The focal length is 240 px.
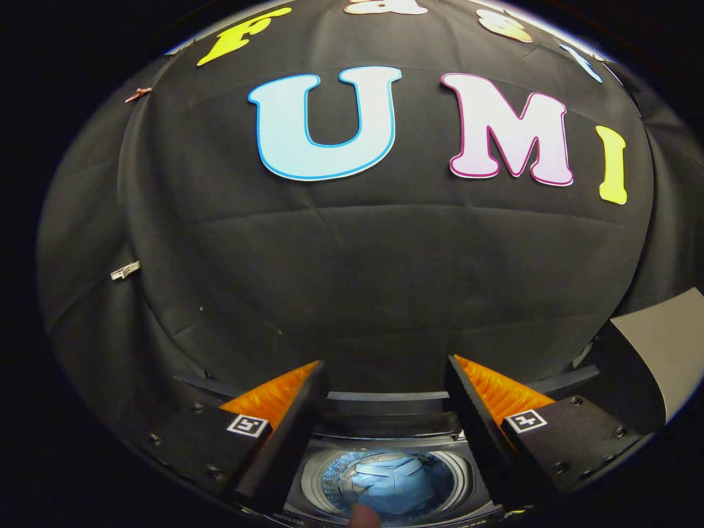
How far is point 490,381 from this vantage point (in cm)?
9.9

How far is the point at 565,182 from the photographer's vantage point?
1.287 ft

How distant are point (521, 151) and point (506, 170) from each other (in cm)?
7.6

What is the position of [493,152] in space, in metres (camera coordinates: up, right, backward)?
(0.285, 0.293, -0.402)

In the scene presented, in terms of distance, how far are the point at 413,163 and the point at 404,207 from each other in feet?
0.350

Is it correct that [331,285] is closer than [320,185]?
No

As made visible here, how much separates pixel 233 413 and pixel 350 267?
47.0cm

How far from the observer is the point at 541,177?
40.3 cm

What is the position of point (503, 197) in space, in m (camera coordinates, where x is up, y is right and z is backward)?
(0.177, 0.331, -0.442)

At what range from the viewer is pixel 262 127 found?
41.1 cm

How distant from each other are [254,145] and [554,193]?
2.348ft

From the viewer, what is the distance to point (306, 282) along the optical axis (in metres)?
0.557

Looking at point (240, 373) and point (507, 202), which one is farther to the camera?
point (240, 373)

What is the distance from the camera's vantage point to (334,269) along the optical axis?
1.770 ft

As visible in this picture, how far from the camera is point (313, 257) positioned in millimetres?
530

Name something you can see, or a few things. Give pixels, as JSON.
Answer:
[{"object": "pale grey panel", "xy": [675, 345]}, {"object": "lid", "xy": [381, 396]}, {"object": "washing machine", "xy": [381, 440]}]

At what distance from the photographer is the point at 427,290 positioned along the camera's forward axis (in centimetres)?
54.9
